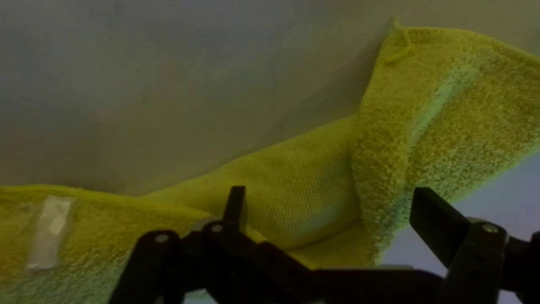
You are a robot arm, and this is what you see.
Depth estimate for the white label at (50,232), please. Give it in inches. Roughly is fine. The white label at (50,232) has a depth from the camera of 6 in.
